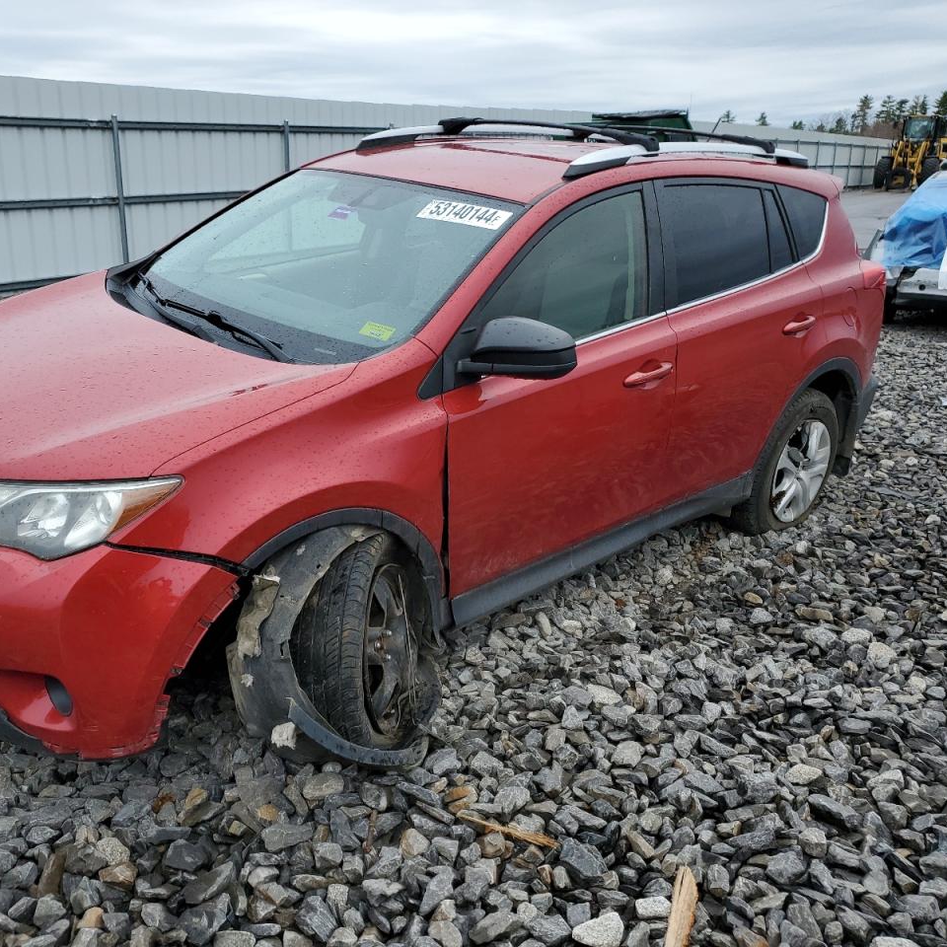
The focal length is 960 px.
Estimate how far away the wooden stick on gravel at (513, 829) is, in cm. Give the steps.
Edge pixels: (456, 814), (557, 846)
Physical size ≈ 28.7 cm
Size in pixels = √((557 - 456)² + (846 - 814)²) = 106 px
Depth = focal length × physical size / size in pixels = 960 × 28.7 / 106 = 259.9 cm
